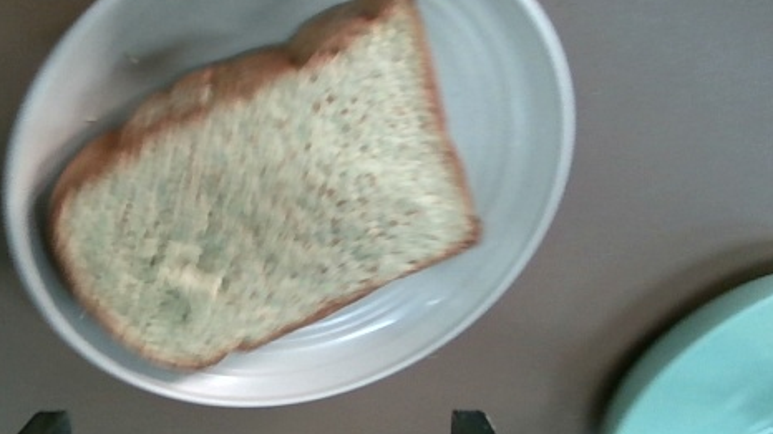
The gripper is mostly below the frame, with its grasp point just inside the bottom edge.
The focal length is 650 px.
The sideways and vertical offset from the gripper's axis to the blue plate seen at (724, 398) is 286 mm right and 103 mm down.
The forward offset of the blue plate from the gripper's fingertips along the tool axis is 248 mm.
